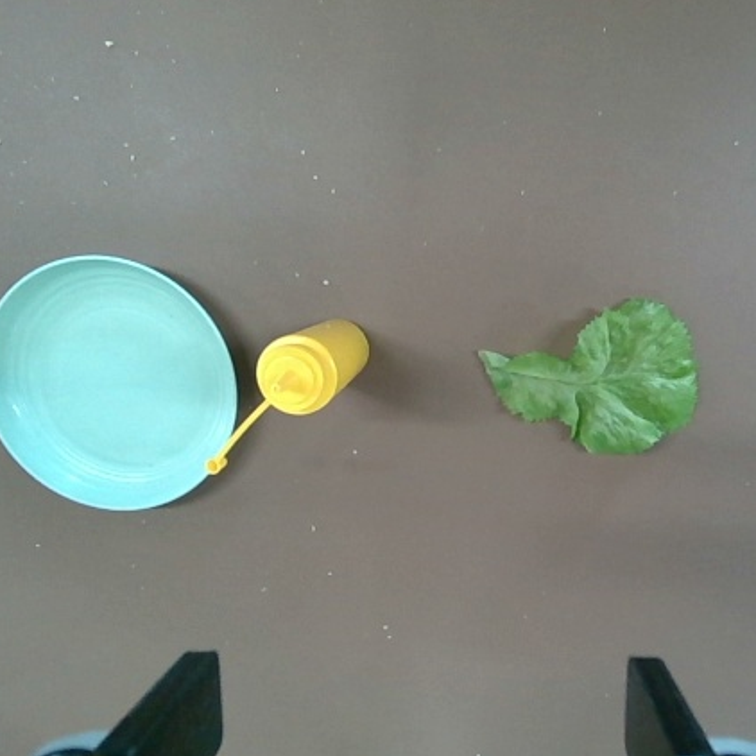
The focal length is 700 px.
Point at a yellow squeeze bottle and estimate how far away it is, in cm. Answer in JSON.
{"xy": [310, 368], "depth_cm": 39.6}
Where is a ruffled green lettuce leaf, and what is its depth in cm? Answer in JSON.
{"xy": [599, 378], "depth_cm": 53.6}
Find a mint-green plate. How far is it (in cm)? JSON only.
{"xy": [103, 382], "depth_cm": 54.7}
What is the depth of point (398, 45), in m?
0.493
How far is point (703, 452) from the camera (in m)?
0.558
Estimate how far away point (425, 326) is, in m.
0.539
